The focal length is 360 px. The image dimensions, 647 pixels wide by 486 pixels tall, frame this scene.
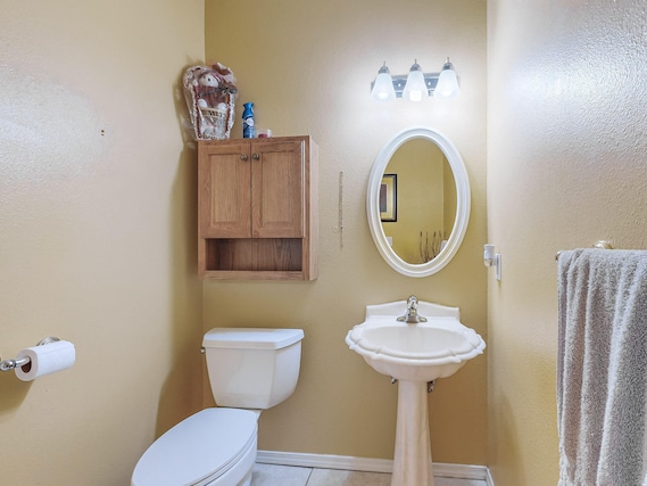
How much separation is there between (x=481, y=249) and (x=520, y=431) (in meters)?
0.85

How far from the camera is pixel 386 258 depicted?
6.16ft

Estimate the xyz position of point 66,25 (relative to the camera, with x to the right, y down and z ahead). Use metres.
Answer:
(-0.85, -0.72, 1.19)

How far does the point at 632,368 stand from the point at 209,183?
5.66 ft

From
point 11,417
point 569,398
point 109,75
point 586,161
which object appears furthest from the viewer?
point 109,75

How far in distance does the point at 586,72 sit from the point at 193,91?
64.1 inches

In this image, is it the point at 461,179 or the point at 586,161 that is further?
the point at 461,179

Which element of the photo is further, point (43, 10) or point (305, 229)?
point (305, 229)

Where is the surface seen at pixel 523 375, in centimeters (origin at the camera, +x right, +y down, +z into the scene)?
(70, 46, 126)

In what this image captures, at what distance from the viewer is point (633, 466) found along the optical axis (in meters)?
0.48

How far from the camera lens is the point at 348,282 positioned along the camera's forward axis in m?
1.92

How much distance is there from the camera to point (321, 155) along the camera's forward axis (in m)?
1.93

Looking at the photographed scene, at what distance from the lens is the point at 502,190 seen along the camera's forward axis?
1.53 meters

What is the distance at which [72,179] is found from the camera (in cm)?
122

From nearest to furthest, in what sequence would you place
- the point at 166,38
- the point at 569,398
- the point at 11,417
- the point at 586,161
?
the point at 569,398 < the point at 586,161 < the point at 11,417 < the point at 166,38

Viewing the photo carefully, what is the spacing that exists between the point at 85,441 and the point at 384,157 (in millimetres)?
1711

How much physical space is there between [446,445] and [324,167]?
5.15 ft

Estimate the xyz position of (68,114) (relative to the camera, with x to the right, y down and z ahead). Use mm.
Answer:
(-849, -428, 1206)

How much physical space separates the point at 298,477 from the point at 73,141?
1.82m

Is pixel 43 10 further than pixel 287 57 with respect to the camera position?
No

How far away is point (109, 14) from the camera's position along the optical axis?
1.37 meters

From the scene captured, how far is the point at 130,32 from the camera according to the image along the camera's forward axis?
1.48 m

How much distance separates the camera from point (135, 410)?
59.6 inches
